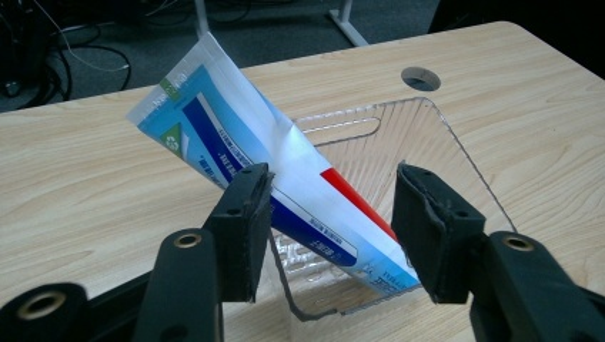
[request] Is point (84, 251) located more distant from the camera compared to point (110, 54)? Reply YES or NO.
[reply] NO
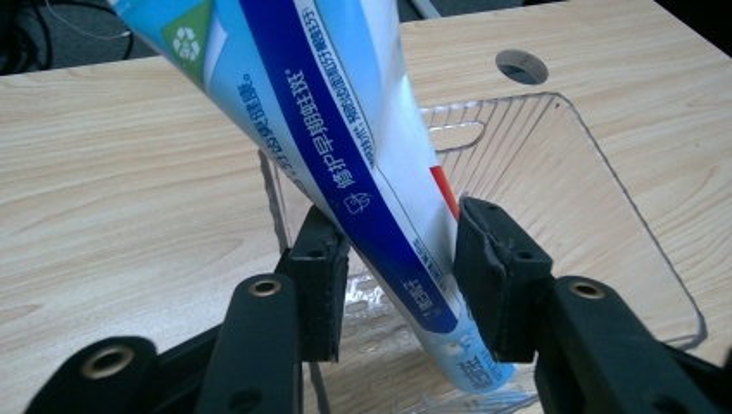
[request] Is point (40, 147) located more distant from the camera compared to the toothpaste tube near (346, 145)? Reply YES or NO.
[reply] YES
